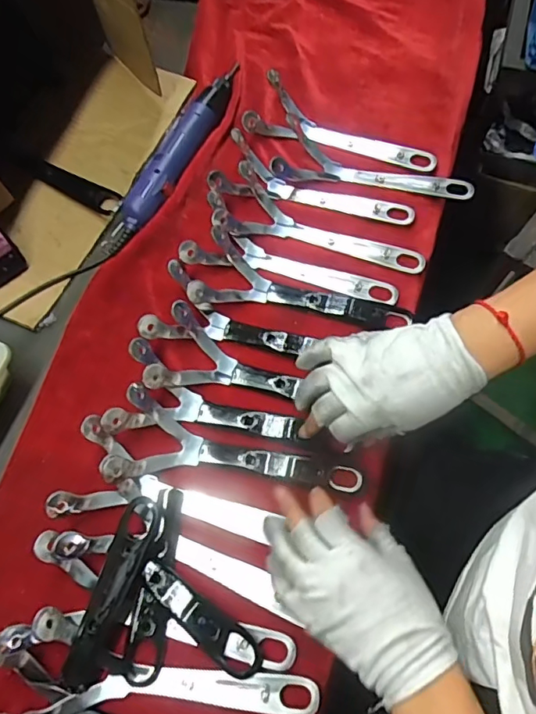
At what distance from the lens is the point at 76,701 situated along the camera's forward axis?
390 mm

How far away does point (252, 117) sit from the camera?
0.587m

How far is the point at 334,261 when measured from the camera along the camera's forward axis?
538mm

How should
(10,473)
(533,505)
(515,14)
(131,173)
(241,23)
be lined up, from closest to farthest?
1. (533,505)
2. (10,473)
3. (131,173)
4. (241,23)
5. (515,14)

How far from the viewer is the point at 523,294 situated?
0.368 metres

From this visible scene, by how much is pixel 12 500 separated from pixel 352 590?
31.1 cm

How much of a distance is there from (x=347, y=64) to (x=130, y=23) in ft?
0.874

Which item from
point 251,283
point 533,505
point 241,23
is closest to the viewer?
point 533,505

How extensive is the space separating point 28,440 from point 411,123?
0.550 meters

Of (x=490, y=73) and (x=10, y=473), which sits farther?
(x=490, y=73)

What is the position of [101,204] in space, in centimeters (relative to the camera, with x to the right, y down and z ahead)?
(-18.9, -17.3, 57.4)

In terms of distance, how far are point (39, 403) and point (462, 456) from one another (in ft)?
1.381

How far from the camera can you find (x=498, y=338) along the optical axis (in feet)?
1.179

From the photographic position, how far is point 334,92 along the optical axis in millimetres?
629

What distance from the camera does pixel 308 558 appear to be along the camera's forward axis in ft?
1.199

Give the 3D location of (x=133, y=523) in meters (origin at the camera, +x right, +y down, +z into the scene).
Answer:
(-0.118, 0.146, 0.446)

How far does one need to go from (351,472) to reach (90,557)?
236 millimetres

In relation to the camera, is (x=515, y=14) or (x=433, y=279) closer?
(x=515, y=14)

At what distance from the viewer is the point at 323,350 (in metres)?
0.415

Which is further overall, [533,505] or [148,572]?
[148,572]

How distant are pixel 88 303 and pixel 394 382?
1.075ft

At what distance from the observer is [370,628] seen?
1.091ft

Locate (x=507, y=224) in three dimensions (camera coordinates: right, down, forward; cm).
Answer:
(49.4, -27.3, 104.5)
